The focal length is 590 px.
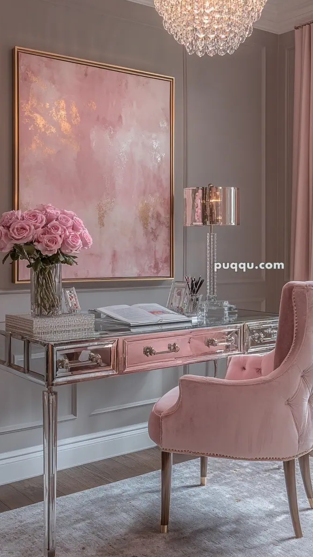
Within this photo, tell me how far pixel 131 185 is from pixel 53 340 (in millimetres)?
1360

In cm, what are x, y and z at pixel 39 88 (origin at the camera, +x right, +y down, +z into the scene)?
(-61, -100, 305)

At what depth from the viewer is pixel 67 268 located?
10.4 ft

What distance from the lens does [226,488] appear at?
2912mm

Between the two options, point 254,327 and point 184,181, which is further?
point 184,181

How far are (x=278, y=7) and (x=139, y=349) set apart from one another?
2714mm

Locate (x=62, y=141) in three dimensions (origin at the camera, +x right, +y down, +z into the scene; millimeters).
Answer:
(-507, -738, 3141)

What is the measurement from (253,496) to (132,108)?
220cm

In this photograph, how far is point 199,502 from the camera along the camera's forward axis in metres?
2.76

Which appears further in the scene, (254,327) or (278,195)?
(278,195)

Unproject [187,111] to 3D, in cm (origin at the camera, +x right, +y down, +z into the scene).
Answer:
(20, -105, 365)

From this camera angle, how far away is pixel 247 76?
3944 millimetres

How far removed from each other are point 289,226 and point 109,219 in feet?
4.74

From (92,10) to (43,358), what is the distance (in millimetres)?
2042

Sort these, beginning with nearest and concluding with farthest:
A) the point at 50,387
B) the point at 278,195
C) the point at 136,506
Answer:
the point at 50,387 < the point at 136,506 < the point at 278,195

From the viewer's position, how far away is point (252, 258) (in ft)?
13.2

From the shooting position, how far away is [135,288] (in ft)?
11.4

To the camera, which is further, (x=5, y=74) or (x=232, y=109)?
(x=232, y=109)

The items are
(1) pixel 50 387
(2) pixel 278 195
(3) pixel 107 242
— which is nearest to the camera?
(1) pixel 50 387

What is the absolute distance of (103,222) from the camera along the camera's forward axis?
3.31 metres

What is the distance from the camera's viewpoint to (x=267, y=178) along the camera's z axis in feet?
13.5

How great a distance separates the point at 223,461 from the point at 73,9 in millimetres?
2629

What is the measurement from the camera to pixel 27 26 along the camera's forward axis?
3019 millimetres
